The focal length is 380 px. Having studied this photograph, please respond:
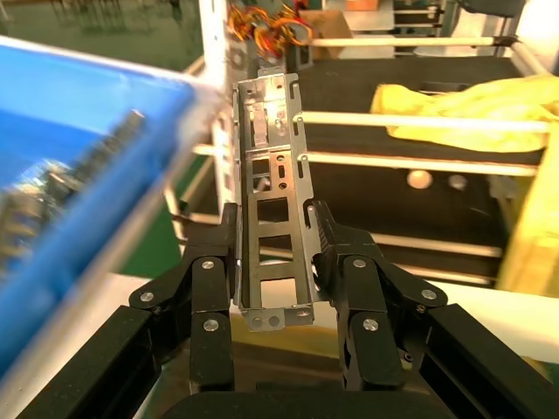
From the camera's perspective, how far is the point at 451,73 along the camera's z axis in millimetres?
1531

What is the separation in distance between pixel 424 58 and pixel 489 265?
35.47 inches

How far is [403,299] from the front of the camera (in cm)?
11.2

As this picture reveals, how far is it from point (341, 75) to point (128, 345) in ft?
4.939

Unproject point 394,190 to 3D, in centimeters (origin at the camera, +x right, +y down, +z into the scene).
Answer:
(48.4, -7.9, 165.1)

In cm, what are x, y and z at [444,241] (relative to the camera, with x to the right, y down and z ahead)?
(60.5, 11.8, 144.3)

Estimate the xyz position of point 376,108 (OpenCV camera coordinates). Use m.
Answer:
(0.306, -0.320, 1.232)

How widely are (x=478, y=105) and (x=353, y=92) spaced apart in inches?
15.62

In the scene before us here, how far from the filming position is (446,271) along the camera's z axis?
1363 mm

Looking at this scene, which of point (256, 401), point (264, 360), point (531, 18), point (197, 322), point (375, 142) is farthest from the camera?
point (531, 18)

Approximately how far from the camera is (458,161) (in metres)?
1.068

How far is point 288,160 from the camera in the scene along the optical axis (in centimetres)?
18.5

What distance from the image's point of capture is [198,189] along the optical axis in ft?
4.286

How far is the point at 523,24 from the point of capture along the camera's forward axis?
5.549ft

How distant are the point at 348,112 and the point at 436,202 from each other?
2.185 feet

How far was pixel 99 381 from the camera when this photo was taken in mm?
77

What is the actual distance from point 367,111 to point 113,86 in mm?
975

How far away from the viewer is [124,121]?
342 millimetres

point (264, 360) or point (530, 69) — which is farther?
point (530, 69)

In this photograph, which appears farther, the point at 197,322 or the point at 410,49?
the point at 410,49

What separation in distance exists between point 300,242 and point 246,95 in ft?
0.318

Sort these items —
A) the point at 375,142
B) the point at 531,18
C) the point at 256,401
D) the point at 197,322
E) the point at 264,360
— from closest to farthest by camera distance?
the point at 256,401
the point at 197,322
the point at 264,360
the point at 375,142
the point at 531,18

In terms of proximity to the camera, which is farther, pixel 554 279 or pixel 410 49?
pixel 410 49
